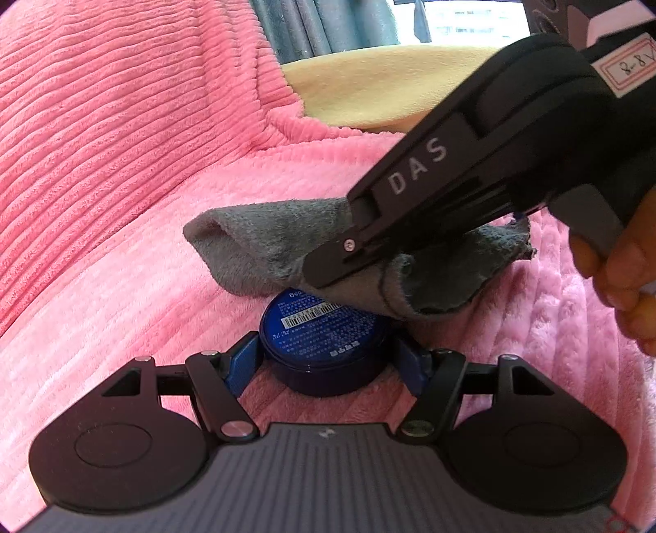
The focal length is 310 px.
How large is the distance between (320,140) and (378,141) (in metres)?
0.117

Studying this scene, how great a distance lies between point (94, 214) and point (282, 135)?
0.308 meters

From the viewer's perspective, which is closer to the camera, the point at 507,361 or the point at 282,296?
the point at 507,361

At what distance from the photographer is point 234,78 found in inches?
15.54

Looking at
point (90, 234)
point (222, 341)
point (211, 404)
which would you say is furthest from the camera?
point (90, 234)

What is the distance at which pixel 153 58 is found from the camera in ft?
0.963

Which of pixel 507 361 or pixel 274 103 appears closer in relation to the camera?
pixel 507 361

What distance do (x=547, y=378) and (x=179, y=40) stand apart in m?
0.531

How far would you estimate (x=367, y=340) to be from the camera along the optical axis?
0.390ft

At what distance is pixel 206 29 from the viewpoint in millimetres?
345

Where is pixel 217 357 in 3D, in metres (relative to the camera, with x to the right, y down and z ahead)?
(-0.040, 0.032, 0.102)

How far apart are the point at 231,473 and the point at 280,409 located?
0.272 ft

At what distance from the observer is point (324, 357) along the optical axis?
0.379 feet

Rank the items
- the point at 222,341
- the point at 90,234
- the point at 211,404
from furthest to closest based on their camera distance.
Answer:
the point at 90,234 → the point at 222,341 → the point at 211,404

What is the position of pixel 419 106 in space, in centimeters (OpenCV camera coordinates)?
(12.5, -22.7, 37.1)

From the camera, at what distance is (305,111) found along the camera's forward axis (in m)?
0.470

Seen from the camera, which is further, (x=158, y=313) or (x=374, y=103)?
(x=374, y=103)

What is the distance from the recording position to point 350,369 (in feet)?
0.376

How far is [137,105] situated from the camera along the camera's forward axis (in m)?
0.296

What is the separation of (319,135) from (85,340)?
0.399m

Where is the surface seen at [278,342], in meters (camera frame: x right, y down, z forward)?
(-0.021, 0.031, 0.123)

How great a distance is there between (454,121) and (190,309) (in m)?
0.188

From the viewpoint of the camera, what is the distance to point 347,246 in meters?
0.110
